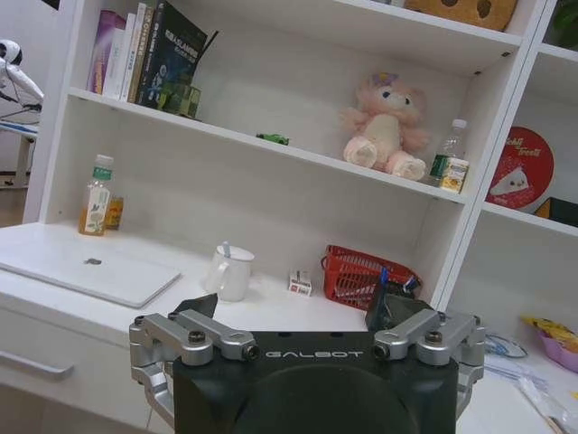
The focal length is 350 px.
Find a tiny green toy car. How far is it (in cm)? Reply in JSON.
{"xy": [271, 137], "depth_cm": 85.8}
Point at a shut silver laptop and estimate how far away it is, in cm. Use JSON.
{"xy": [87, 267], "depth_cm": 67.5}
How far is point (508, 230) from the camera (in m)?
1.010
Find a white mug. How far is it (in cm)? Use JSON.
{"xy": [228, 271], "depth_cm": 72.2}
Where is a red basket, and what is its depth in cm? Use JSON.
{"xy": [366, 276], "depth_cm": 87.8}
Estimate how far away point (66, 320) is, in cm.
53.0
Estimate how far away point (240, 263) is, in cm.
72.6
